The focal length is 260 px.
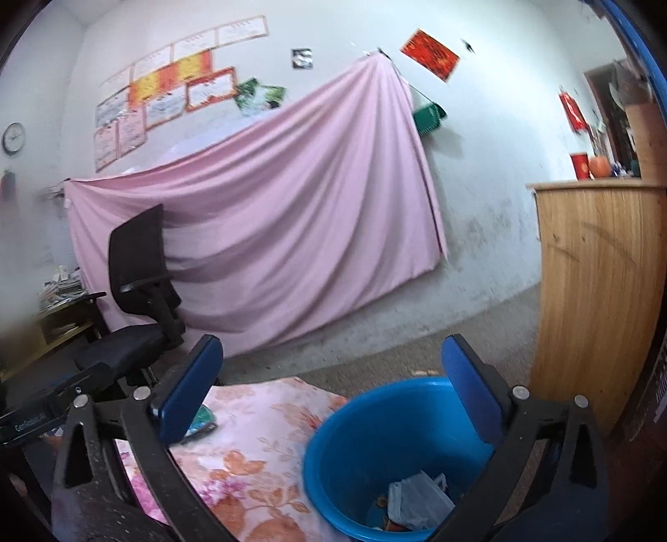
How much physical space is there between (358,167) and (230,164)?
22.36 inches

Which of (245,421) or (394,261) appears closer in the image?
(245,421)

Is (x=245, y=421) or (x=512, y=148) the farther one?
(x=512, y=148)

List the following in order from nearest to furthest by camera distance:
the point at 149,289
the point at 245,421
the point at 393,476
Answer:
the point at 245,421
the point at 393,476
the point at 149,289

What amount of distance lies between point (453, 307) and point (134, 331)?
1.586 meters

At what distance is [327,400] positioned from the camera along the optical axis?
0.400 metres

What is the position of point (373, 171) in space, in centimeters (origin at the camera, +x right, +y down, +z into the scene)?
(19.6, -41.6, 107.3)

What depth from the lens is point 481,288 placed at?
1.307 meters

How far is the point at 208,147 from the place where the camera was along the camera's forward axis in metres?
0.976

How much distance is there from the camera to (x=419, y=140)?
1059mm

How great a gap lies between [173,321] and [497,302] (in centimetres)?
170.7

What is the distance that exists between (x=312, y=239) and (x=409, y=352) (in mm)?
731

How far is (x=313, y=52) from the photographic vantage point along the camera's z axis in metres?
1.004

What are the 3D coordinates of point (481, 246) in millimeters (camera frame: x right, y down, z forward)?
(865, -106, 1269)

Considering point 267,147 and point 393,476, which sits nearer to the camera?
point 393,476

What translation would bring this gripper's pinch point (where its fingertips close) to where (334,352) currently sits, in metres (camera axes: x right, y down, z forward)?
(0.029, 0.410, 1.122)

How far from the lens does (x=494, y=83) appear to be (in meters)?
1.135

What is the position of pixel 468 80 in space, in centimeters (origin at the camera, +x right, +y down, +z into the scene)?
(87.8, -116.2, 111.7)

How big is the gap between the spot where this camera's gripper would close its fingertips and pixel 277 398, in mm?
289

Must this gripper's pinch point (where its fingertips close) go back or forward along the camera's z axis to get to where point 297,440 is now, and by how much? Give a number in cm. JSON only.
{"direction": "forward", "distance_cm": 14.4}

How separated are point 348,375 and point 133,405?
1216mm

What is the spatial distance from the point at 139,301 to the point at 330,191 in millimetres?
1019

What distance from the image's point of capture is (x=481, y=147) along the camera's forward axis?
118.7 cm

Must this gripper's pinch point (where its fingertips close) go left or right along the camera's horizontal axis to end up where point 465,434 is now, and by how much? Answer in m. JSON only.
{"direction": "right", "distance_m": 0.216}

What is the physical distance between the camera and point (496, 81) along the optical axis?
1.134 meters

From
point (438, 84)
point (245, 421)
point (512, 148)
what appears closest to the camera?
point (245, 421)

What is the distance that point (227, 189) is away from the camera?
102.3 cm
